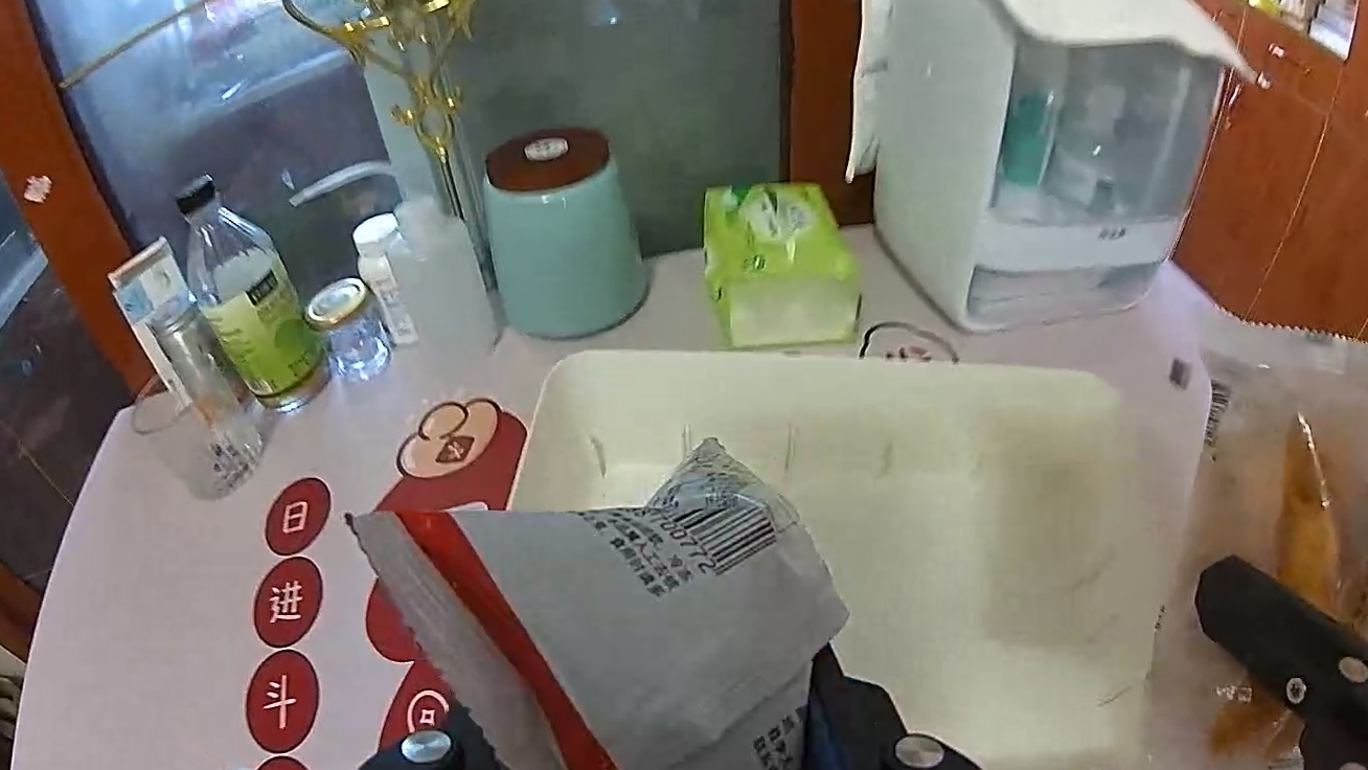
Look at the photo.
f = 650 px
Question: To put the green tissue pack at (780,274) on the opposite side of the teal canister at (571,274) in the camera's view, should it be moved right or left?
Answer: Left.

Question: If this photo were printed on clear film and viewed from the back, would the teal canister at (571,274) be on the right or left of the green tissue pack at (780,274)?
Answer: Right.

